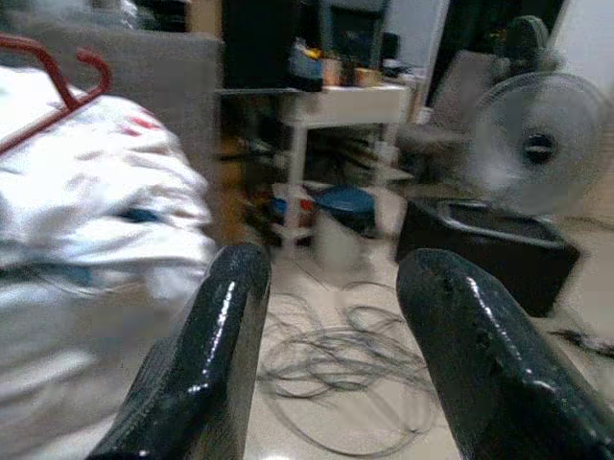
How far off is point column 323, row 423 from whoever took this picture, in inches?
Around 39 in.
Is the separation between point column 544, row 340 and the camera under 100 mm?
Yes.
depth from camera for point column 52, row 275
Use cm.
Around 33 cm.
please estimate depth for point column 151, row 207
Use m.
Around 0.35 m.
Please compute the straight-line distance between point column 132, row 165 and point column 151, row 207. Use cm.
Around 6 cm.
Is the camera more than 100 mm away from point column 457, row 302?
No.
